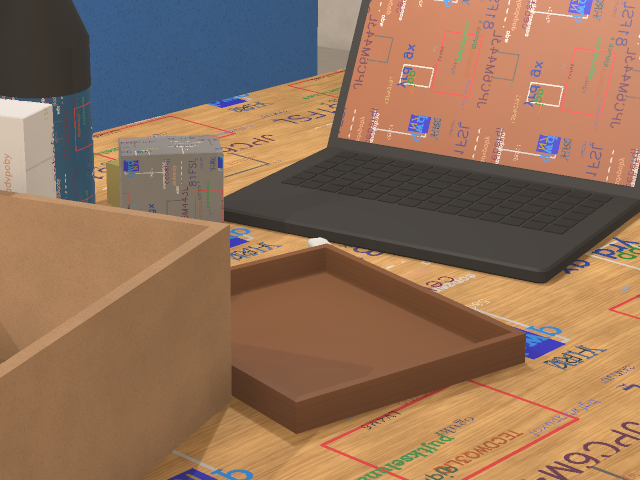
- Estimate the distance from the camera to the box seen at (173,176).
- About 4.6 feet.
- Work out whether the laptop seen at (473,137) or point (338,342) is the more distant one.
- The laptop seen at (473,137).
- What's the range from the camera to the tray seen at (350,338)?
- About 4.1 feet.
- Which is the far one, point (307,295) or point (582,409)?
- Point (307,295).
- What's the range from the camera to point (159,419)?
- About 3.5 feet.
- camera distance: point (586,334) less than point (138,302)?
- No.
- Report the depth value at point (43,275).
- About 3.8 feet.
